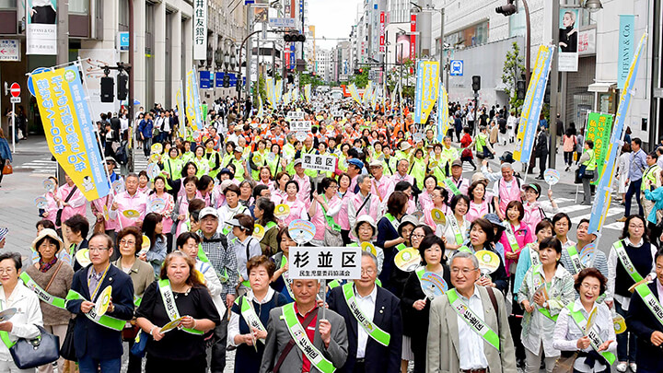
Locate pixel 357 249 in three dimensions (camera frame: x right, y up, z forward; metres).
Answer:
(0.17, -0.40, 5.58)

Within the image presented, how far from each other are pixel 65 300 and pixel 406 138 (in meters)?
20.5

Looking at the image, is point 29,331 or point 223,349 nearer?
point 29,331

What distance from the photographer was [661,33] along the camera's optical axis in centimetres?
2919

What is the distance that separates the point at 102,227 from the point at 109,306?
4.72 meters

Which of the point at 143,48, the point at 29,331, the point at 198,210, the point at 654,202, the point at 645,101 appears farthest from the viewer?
the point at 143,48

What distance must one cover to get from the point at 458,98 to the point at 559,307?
7232 centimetres

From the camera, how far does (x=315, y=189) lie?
1756cm

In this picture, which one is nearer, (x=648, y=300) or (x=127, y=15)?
(x=648, y=300)

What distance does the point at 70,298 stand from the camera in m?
6.48

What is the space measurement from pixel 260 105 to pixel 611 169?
3136 cm

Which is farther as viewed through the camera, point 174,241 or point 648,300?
point 174,241

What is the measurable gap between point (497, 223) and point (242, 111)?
41051 mm

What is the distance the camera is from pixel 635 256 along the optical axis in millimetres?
7988

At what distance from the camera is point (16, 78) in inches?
1741

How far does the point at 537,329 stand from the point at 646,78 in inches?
1005

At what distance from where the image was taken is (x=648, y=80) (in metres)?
30.1

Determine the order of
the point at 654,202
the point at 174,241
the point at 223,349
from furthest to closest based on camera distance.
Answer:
the point at 654,202 > the point at 174,241 > the point at 223,349

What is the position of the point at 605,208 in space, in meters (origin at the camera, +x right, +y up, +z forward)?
(2.75, -0.22, 8.67)

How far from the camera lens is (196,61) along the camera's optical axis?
60156mm

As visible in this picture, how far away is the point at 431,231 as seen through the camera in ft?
25.0

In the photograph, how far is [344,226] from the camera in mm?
11070

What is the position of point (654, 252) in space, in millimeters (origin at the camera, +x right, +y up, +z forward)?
(3028, -622, 8109)
